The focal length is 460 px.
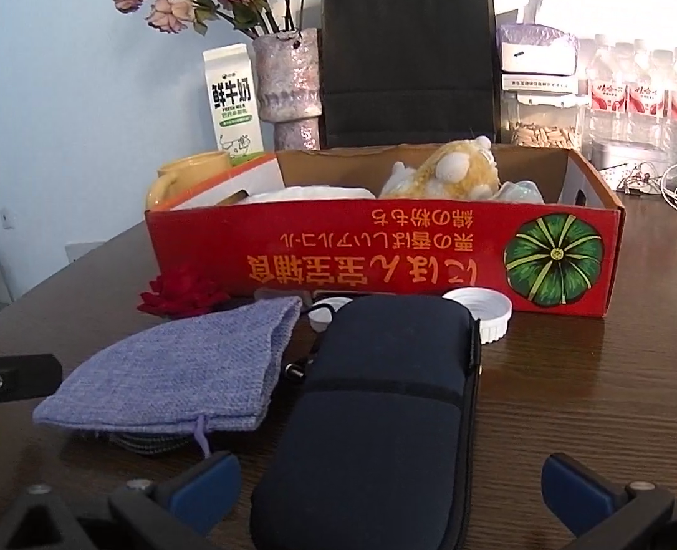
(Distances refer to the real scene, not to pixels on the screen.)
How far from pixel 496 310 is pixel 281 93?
1.847 ft

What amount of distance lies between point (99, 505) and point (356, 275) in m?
0.231

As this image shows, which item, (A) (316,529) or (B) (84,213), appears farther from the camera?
(B) (84,213)

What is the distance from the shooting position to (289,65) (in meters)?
0.664

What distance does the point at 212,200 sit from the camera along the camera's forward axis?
40.8 centimetres

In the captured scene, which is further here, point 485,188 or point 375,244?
point 485,188

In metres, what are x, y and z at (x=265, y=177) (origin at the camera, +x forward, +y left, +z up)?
(0.495, 0.080, 0.107)

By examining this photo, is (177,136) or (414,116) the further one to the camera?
(177,136)

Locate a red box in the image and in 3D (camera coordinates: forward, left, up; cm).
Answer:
[386,259], at (28.3, -2.9, 0.9)

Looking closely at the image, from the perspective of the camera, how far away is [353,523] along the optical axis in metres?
0.124

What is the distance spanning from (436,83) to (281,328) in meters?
0.508

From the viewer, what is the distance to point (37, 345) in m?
0.324

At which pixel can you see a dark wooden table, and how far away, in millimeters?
(672,396), 180 millimeters

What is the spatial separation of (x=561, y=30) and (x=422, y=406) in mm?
570

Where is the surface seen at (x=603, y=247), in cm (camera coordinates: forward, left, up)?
(23.2, -14.8, 2.0)

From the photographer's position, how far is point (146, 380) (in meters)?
0.220

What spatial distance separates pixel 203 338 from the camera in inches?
9.43

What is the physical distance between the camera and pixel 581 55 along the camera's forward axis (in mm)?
577

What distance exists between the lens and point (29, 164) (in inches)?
47.12
